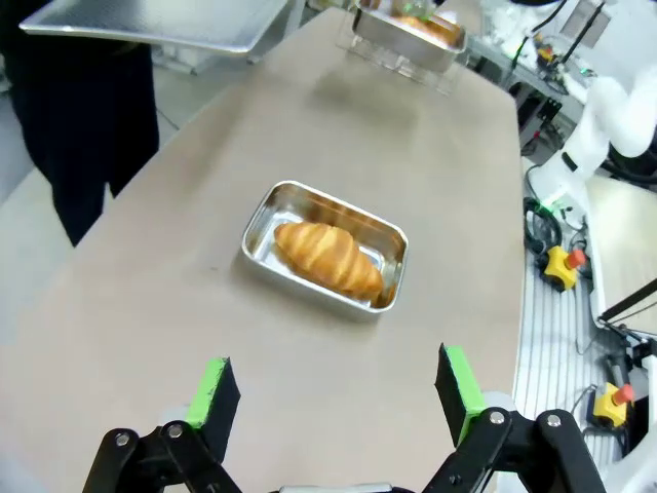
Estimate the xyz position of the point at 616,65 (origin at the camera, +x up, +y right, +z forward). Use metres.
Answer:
(1.690, 2.609, 2.324)

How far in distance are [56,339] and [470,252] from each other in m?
0.59

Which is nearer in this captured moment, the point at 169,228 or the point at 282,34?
the point at 169,228

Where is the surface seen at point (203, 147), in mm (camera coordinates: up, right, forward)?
(157, -187, 524)

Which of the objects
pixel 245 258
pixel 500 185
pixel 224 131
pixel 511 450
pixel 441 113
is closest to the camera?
pixel 511 450

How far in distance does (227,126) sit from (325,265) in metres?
0.30

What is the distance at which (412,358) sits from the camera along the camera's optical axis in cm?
44.3

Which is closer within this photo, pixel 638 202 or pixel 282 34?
pixel 638 202

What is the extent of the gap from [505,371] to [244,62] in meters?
2.36

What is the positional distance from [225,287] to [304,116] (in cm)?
35.0

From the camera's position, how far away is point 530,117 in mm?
1869

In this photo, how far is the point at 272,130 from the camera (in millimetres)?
580

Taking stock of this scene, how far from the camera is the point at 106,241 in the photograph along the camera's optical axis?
0.40 meters

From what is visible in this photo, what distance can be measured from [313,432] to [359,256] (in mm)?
216

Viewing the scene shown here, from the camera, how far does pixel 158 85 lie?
184.4 centimetres

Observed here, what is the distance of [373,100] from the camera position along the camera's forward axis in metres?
0.71

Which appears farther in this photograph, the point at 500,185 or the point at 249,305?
the point at 500,185

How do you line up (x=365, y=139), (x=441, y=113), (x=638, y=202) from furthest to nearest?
(x=638, y=202), (x=441, y=113), (x=365, y=139)

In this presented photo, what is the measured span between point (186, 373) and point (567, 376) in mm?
755

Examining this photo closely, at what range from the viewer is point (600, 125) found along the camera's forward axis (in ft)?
2.39

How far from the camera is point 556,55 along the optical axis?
1904 millimetres

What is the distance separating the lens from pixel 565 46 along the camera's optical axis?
78.91 inches

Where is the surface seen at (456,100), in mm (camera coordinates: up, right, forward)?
(370, 312, 821)
